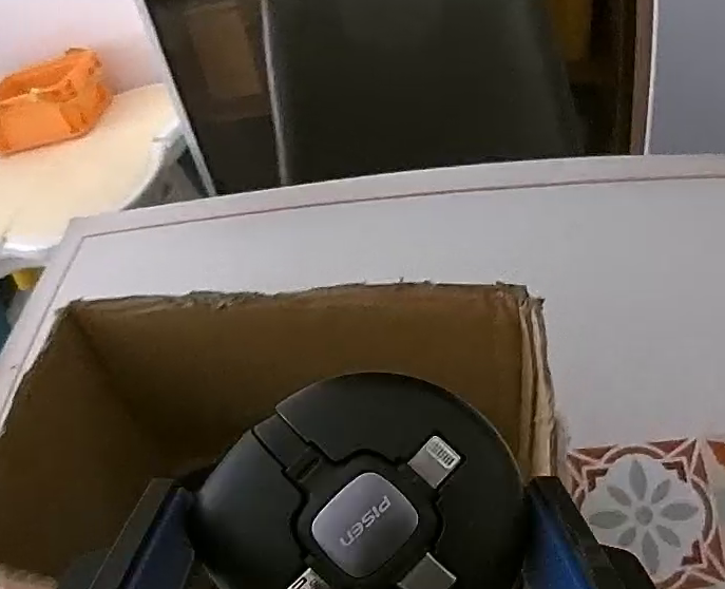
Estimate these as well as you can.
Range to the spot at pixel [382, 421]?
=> 0.106 m
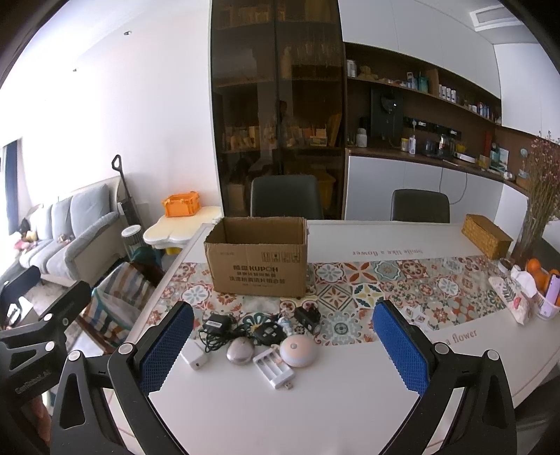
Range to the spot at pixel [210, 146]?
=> 1.595 m
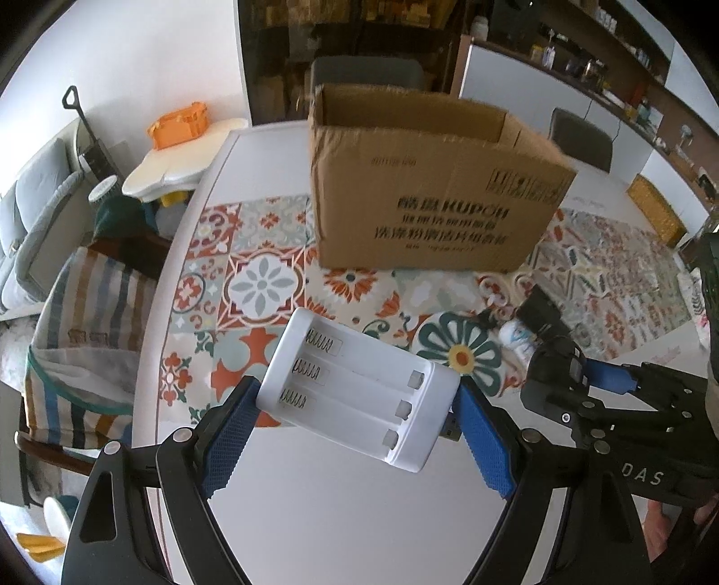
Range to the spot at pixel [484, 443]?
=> 0.081 m
